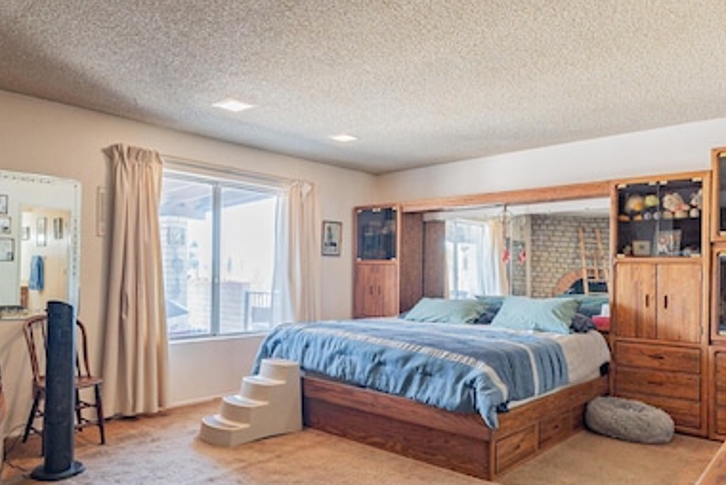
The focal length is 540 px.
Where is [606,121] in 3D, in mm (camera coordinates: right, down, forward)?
(1934, -967, 4670)

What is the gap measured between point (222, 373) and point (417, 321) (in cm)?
195

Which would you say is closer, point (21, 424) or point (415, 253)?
point (21, 424)

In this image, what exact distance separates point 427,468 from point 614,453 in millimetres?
1391

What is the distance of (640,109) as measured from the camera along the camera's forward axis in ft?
14.4

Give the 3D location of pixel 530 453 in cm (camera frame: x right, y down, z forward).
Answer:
(108, 140, 363)

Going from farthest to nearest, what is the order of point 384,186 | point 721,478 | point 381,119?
point 384,186, point 381,119, point 721,478

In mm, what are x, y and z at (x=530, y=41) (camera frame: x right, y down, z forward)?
(878, -1079, 3089)

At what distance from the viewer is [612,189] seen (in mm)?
4816

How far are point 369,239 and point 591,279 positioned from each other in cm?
245

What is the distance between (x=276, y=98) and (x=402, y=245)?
2.69 meters

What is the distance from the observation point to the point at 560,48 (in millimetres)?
3202

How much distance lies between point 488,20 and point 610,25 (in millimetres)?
635

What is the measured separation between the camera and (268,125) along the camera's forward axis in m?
4.57

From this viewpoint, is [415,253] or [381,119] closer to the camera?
[381,119]

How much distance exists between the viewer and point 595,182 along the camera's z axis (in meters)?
5.02

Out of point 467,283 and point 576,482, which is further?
point 467,283

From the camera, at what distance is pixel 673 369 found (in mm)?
4406

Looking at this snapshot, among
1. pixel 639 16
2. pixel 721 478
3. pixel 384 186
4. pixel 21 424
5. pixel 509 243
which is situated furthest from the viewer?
pixel 384 186

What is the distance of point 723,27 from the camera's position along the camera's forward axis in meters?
3.01

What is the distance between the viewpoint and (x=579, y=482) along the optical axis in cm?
326

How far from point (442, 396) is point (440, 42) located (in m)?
2.04

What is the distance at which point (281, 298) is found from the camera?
5.63 m
